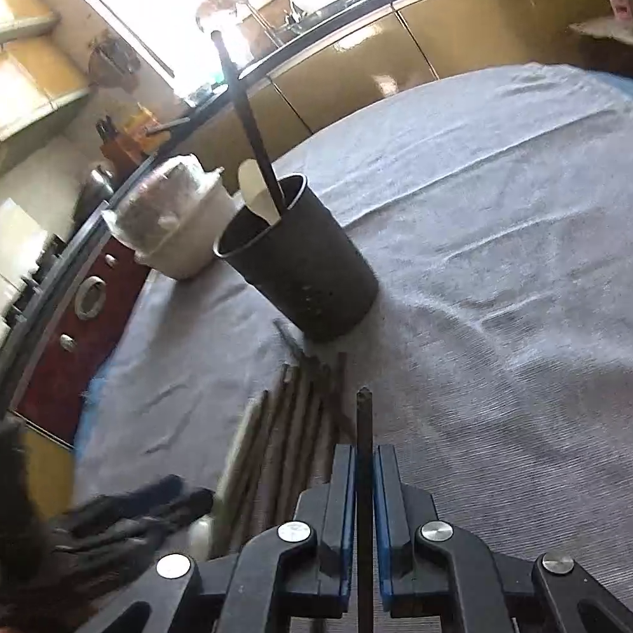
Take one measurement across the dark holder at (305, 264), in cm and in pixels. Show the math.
Real span ≈ 7.1 cm
Edges: (262, 294), (344, 231)
Apparent span = √((344 - 262)² + (294 - 231)²) = 103 px
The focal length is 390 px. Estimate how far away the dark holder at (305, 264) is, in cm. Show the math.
Depth = focal length · real span / apparent span = 390 · 7.1 / 103 = 26.9 cm
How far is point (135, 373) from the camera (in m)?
0.483
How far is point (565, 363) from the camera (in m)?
0.183
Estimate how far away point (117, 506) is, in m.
0.230
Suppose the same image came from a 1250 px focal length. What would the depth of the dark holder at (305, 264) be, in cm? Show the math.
Depth = focal length · real span / apparent span = 1250 · 7.1 / 103 = 86.2 cm
